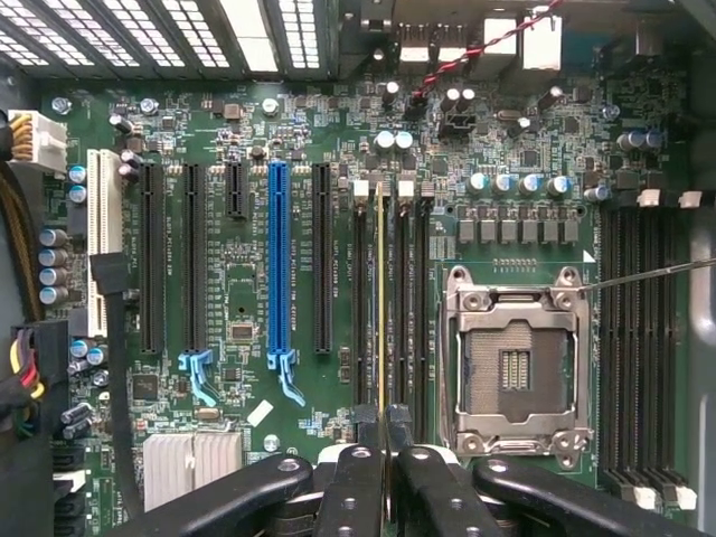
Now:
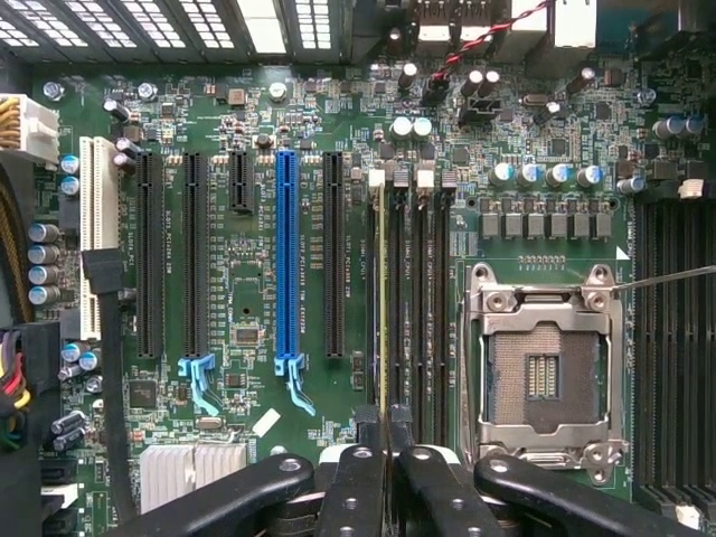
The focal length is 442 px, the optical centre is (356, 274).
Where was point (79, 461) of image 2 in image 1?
[87, 449]
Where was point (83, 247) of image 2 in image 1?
[90, 251]
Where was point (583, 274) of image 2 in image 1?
[552, 276]
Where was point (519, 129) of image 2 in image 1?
[494, 141]
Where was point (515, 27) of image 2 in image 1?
[487, 51]
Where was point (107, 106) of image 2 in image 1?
[112, 121]
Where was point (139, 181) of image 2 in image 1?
[142, 190]
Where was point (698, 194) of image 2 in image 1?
[655, 203]
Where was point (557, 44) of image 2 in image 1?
[526, 66]
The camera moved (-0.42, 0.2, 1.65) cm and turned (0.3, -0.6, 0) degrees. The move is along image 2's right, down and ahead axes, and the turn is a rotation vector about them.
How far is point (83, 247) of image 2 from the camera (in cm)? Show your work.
Same point in image 1: (90, 251)
Lens distortion: small
Without the rotation = (90, 251) rotated by (-0.3, 0.6, 0) degrees = (96, 253)
Parallax in x = 96 - 83 = 13 px
Pixels from centre = 96 - 356 = -260 px
Depth = (focal length * move right - pixels from centre * move ahead) / parallax = (442 * (-0.42) - (-260) * 1.65) / 13 = (-185.64 - (-429)) / 13 = 243.36 / 13 = 18.7 cm
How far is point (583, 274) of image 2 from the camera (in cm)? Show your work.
Same point in image 1: (552, 276)
Lens distortion: small
Without the rotation = (552, 276) rotated by (-0.3, 0.6, 0) degrees = (558, 278)
Parallax in x = 558 - 583 = -25 px
Pixels from centre = 558 - 356 = 202 px
Depth = (focal length * move right - pixels from centre * move ahead) / parallax = (442 * (-0.42) - 202 * 1.65) / (-25) = (-185.64 - 333.3) / (-25) = -518.94 / (-25) = 20.8 cm
